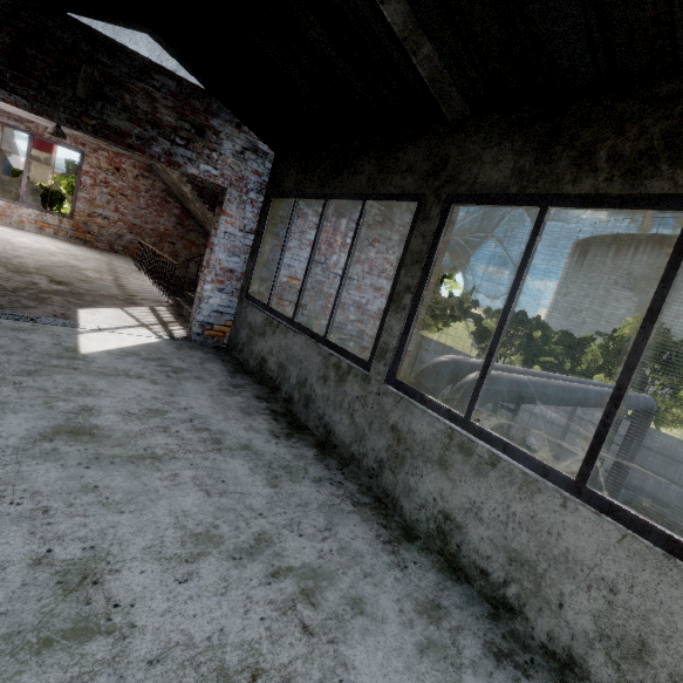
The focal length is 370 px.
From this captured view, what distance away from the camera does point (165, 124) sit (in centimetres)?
455

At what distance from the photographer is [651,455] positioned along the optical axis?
55.0 ft

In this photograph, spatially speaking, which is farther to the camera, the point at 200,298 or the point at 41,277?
the point at 41,277

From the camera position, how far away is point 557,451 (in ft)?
65.7

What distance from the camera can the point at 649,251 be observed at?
224 feet

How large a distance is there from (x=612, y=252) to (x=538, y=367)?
223ft

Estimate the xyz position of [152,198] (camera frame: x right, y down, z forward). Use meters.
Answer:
(-6.67, -5.08, 13.58)

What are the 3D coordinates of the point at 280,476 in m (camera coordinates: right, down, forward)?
(-0.45, 1.00, 2.80)

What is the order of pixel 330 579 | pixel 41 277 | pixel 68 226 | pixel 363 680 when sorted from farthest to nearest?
pixel 68 226
pixel 41 277
pixel 330 579
pixel 363 680

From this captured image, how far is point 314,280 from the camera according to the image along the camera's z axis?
6309mm

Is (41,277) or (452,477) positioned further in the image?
(41,277)

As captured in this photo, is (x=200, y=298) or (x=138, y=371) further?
(x=200, y=298)

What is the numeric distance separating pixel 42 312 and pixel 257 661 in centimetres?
508

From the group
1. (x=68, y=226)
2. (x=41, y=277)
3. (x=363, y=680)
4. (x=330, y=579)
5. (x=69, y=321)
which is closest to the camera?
(x=363, y=680)

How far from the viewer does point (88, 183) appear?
12486 millimetres

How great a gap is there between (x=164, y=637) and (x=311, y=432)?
224 centimetres

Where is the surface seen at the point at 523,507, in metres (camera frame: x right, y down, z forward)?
(1.01, 0.92, 2.04)

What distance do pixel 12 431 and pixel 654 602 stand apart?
11.7ft

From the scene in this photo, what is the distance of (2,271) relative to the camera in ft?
20.7

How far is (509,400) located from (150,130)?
22.6ft

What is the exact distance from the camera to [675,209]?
5.56ft

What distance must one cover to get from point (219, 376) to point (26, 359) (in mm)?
1736

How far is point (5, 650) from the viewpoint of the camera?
52.0 inches
